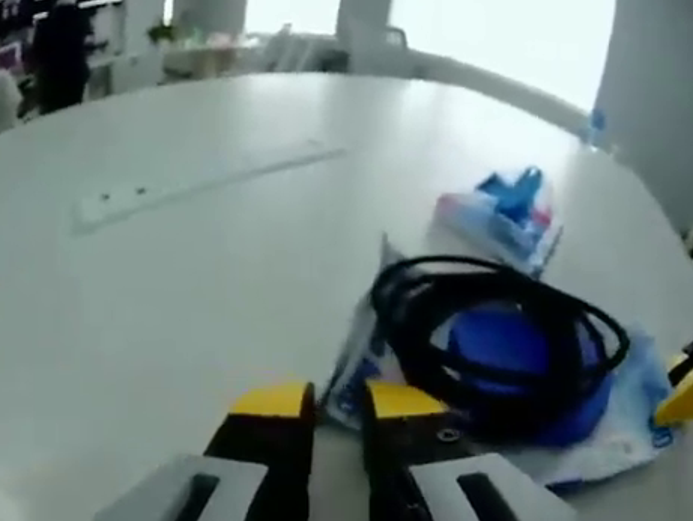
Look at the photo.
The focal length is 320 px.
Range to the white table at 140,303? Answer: 5.5 inches
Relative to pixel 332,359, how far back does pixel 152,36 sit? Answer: 77.9 inches
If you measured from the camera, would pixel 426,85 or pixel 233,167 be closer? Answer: pixel 233,167
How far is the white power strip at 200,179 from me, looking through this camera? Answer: 9.7 inches
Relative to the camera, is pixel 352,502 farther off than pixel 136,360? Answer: no
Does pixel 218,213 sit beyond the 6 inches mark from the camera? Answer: yes
